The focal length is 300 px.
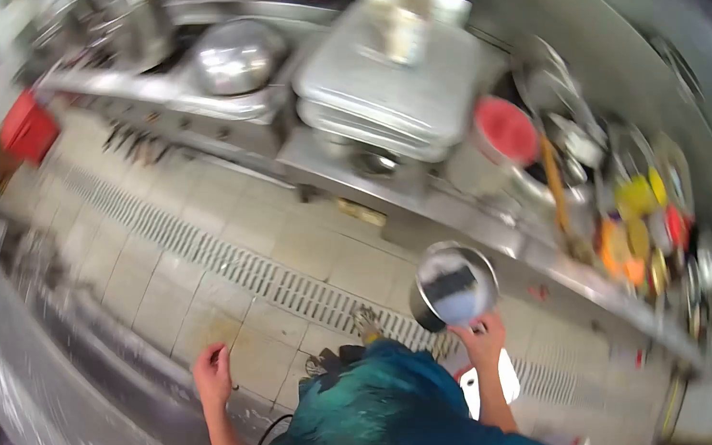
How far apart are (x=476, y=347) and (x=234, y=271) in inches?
48.86

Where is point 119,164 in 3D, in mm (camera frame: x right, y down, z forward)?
(-1516, -413, 1442)

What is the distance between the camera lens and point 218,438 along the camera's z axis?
0.353m

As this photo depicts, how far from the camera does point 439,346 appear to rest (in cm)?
135.1

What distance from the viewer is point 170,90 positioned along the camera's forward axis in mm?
708

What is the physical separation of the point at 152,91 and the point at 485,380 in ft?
3.828

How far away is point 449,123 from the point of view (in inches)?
22.23

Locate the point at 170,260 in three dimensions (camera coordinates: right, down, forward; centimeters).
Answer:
(-101.5, 19.6, 138.3)

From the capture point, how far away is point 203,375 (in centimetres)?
40.1

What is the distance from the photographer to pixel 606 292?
663 mm

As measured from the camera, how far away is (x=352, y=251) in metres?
1.462

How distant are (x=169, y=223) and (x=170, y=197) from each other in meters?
0.150

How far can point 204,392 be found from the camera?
38.8cm

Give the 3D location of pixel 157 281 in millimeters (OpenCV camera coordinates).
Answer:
(-1098, 317, 1347)

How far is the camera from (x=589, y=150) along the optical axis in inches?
24.11

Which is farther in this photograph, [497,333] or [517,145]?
[517,145]

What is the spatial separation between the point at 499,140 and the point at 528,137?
0.317ft

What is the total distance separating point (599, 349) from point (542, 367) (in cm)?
52.0

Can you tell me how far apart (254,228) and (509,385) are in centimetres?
140.4
